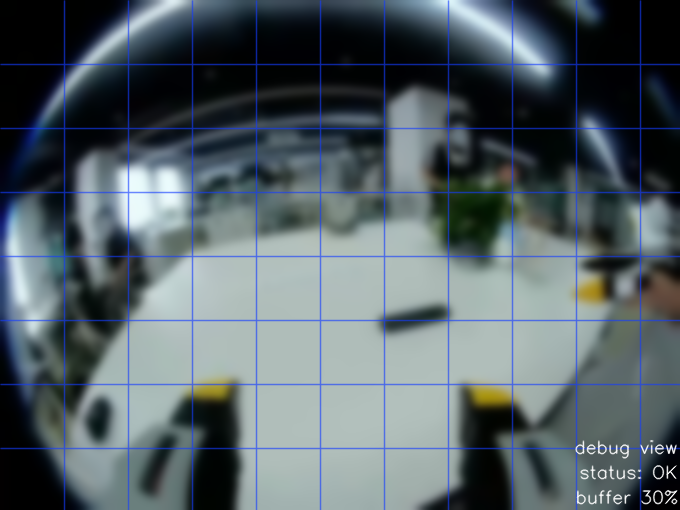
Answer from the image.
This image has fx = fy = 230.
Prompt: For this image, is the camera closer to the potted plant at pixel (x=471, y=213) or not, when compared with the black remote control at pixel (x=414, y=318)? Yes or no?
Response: no

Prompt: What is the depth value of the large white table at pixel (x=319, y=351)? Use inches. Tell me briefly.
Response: About 14.3 in.

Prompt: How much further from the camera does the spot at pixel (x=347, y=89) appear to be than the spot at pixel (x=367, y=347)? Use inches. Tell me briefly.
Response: Approximately 100.9 in.

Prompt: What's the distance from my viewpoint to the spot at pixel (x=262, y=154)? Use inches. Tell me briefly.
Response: About 176.4 in.

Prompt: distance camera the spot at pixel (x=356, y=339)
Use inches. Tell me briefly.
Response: Roughly 15.2 in from the viewpoint.

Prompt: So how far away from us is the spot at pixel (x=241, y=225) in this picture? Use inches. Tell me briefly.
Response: I'd estimate 98.1 in.

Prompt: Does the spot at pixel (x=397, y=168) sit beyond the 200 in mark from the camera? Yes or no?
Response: no

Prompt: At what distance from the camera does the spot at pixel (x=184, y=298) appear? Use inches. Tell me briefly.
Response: Depth: 21.3 in.

